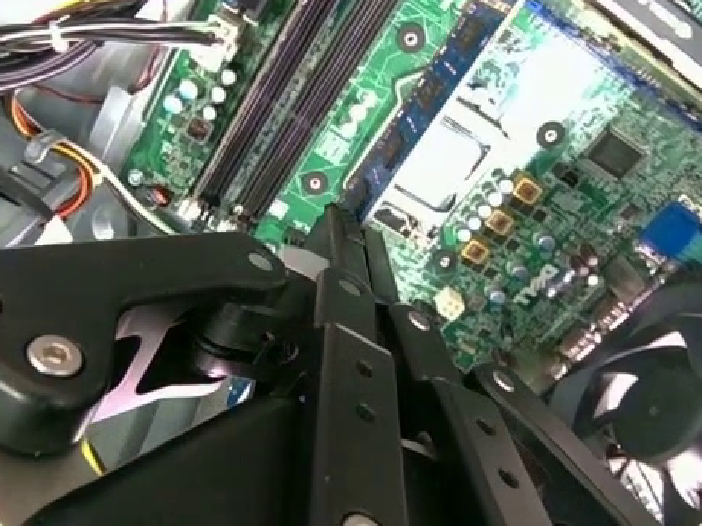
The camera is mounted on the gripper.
Prompt: Give me the range from the camera to the point at (588, 298). Use inches.
Response: 12.5 in

Prompt: Tell me if the point at (116, 308) is nearer to the camera than 2 in. Answer yes or no.
Response: no

Prompt: dist the point at (588, 298) to the point at (251, 220)? Use inches.
Response: 6.9 in

Prompt: How far away does the point at (483, 418) sit from the point where this was shot? Use inches.
Response: 3.9 in

Prompt: If you measured from the camera, how much farther would the point at (107, 124) be than the point at (472, 371)? Use inches.
Response: 5.9 in

Prompt: What is the depth value of the point at (536, 112)? Use inches.
Response: 10.7 in

Prompt: Distance of the point at (251, 220) from the lens? Use inches.
Response: 11.4 in

